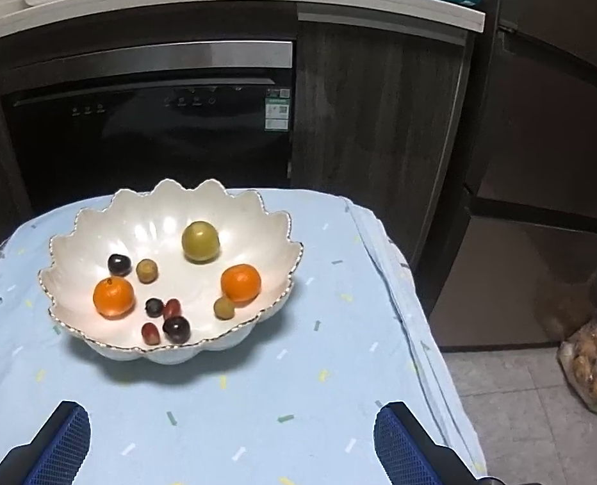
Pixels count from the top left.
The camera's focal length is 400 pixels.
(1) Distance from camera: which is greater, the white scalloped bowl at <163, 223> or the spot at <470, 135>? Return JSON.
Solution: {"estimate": "spot at <470, 135>"}
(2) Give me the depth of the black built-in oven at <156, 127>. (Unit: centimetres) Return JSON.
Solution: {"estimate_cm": 69.3}
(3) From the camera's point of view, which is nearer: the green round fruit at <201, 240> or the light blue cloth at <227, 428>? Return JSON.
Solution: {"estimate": "light blue cloth"}
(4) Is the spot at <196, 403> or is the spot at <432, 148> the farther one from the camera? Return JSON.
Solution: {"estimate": "spot at <432, 148>"}
